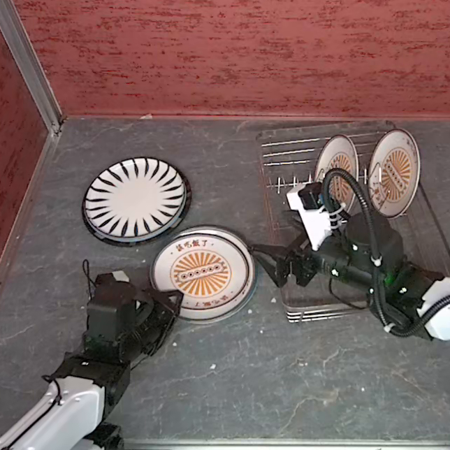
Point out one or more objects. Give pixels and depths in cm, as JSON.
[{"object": "white plate blue rim", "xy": [395, 169], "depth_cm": 103.1}, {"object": "white blue striped plate", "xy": [132, 200], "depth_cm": 106.0}, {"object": "brown rimmed cream plate", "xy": [130, 209], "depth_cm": 103.9}]
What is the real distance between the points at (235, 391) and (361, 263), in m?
0.35
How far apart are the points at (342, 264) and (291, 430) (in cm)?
30.1
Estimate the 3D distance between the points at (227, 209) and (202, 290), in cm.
21.2
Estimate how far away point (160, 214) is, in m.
1.03
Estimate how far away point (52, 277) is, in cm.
97.1
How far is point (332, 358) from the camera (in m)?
0.88
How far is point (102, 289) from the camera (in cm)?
70.6
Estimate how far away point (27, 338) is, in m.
0.90
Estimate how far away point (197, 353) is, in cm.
88.1
